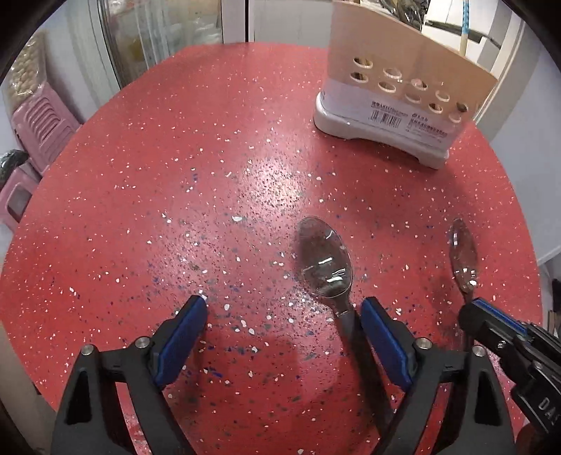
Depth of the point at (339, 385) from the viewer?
74mm
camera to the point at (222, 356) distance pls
78mm
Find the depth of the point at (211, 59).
228mm
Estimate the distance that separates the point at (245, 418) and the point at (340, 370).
45mm
